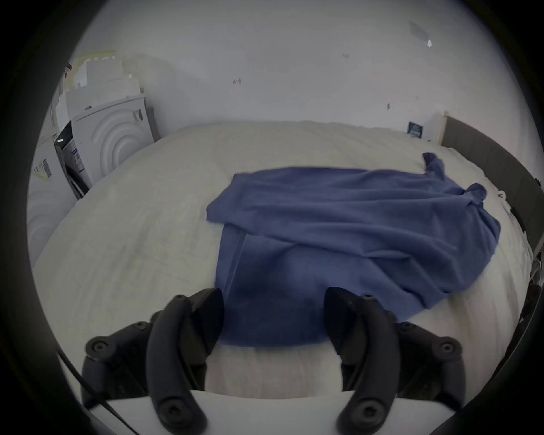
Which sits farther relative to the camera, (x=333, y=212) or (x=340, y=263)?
(x=333, y=212)

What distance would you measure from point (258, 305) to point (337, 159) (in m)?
0.32

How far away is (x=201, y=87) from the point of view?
27.98 inches

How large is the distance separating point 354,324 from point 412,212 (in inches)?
7.67

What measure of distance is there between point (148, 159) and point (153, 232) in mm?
406

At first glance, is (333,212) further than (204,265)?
Yes

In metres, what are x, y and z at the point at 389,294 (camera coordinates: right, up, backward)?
(0.104, -0.068, -0.108)

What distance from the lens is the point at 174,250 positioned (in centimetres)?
15.5

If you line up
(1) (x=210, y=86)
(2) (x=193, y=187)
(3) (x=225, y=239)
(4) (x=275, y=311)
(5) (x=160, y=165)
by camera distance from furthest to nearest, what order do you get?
(1) (x=210, y=86), (5) (x=160, y=165), (2) (x=193, y=187), (3) (x=225, y=239), (4) (x=275, y=311)

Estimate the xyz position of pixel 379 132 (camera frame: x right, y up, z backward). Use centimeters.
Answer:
(57.1, 45.8, -65.6)

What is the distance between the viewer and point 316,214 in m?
0.18

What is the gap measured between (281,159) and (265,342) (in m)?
0.30

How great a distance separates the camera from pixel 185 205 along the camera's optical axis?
0.21m

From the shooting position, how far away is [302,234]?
16.3 centimetres

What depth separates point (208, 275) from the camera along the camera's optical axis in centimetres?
13.5

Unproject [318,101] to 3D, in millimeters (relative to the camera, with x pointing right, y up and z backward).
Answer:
(277, 697, -776)

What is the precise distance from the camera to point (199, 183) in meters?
0.25

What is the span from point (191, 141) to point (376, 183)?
58.0 centimetres

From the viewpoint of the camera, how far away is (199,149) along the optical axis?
404 millimetres

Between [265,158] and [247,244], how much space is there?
22.2 centimetres

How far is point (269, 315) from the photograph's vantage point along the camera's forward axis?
0.12 meters

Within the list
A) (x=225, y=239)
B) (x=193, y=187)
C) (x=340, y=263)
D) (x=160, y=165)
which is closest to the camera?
(x=340, y=263)

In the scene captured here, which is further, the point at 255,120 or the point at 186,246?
the point at 255,120
